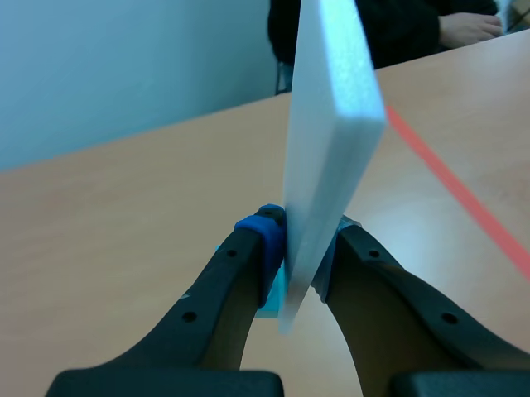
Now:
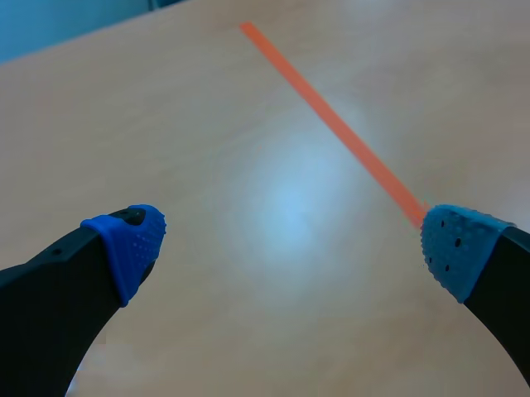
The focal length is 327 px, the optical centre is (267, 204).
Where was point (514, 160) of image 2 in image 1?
out of view
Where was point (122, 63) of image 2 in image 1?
[275, 132]
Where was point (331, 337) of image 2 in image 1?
out of view
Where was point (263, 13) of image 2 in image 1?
[415, 99]
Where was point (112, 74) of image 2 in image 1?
[265, 141]
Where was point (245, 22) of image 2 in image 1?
[396, 106]
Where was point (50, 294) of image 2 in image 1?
on the gripper
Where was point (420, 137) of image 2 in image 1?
out of view
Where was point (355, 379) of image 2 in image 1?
out of view
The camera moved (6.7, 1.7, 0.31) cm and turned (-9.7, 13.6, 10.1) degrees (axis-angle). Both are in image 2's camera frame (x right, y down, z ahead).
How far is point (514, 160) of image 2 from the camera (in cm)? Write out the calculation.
Same point in image 1: out of view, so can't triangulate
Depth ≈ 33.5 cm
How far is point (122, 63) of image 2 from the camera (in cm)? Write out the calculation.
Same point in image 1: (275, 132)
Lens distortion: small
Without the rotation = (275, 132) rotated by (9.7, -13.6, -10.1) degrees = (176, 75)
Shift in x = 176 − 122 = 54 px
Pixels from centre = 176 − 267 = -91 px
Depth = (focal length × move right − pixels from centre × move ahead) ÷ shift = (327 × 6.7 − (-91) × 0.31) ÷ 54 = (2190.9 − (-28.21)) ÷ 54 = 2219.11 ÷ 54 = 41.1 cm
